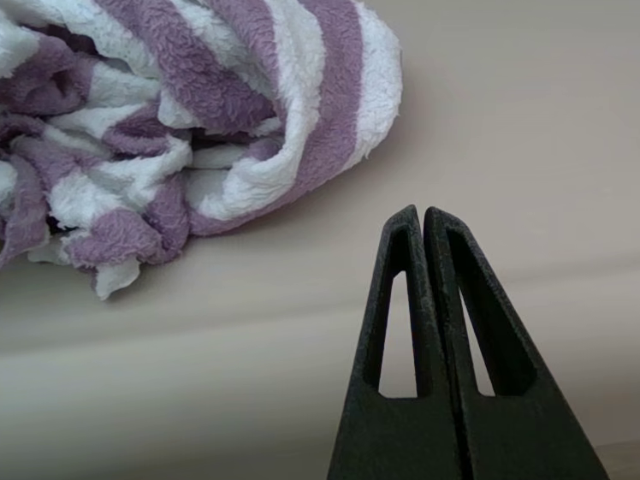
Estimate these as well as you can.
point (625, 429) z-depth (cm):
20
distance point (210, 401) to the towel at pixel (136, 109) (cm):
12
Euclidean distance point (625, 429) to point (582, 192) (cm):
10
the towel at pixel (136, 109) z-depth (cm):
23
range to point (39, 257) (cm):
22
camera range to point (582, 192) (cm):
22
